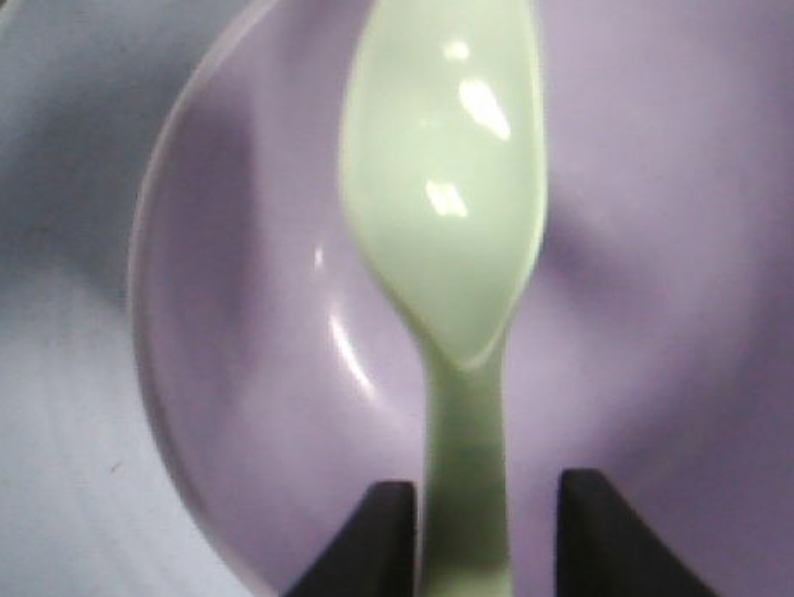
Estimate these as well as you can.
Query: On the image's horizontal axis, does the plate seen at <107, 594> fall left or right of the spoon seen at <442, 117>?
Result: left
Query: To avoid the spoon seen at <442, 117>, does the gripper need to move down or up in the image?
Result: down
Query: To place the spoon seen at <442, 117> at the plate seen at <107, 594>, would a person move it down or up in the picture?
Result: down
